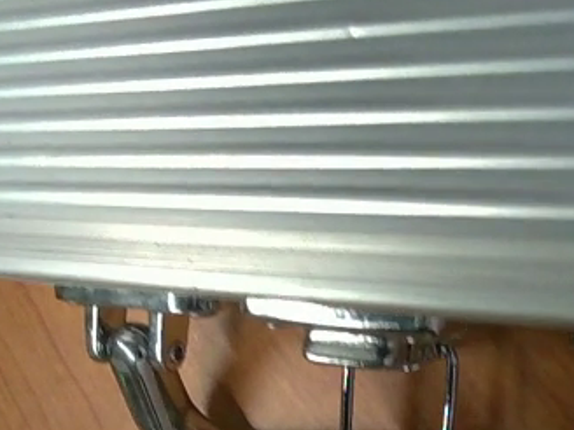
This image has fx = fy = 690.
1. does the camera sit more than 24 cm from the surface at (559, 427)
no
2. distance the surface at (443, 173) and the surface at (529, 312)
about 1.7 cm
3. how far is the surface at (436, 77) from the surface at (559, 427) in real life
about 7.6 cm
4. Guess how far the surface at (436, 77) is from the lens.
about 7.4 cm
